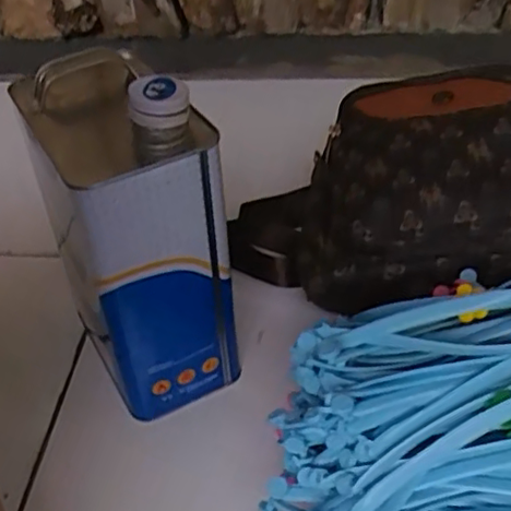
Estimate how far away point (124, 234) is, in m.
0.476
